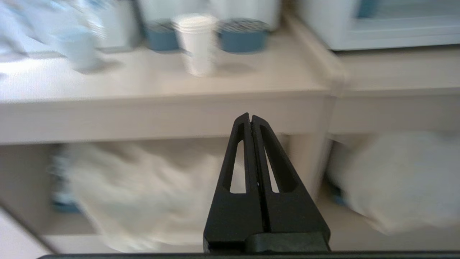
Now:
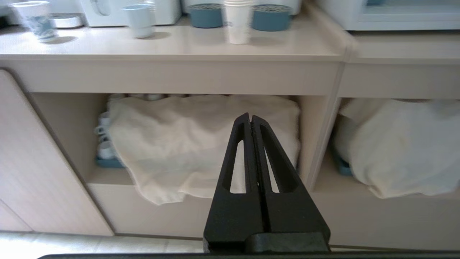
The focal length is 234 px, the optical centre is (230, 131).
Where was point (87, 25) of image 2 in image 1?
[23, 52]
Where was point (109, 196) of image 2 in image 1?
[69, 247]
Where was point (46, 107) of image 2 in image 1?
out of view
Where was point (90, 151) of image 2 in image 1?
[45, 198]
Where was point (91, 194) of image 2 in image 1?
[49, 246]
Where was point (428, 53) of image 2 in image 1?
[433, 79]
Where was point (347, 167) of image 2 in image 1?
[341, 195]
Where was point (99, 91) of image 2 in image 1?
[33, 141]
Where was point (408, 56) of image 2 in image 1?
[410, 85]
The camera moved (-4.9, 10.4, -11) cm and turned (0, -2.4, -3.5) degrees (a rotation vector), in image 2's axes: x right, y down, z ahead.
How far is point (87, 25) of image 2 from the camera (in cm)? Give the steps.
Match in image 1: (23, 52)
Lens distortion: small
With the camera's turn undone = (23, 52) rotated by (0, 2.4, 3.5) degrees = (45, 43)
Parallax in x = 45 − 87 = -42 px
Pixels from centre = 45 − 230 = -185 px
Depth = (focal length × move right − pixels from centre × move ahead) ÷ parallax = (234 × (-4.9) − (-185) × (-11)) ÷ (-42) = (-1146.6 − 2035) ÷ (-42) = -3181.6 ÷ (-42) = 75.8 cm
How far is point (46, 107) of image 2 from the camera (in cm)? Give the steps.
Match in image 1: out of view, so can't triangulate
Estimated depth ≈ 69.7 cm
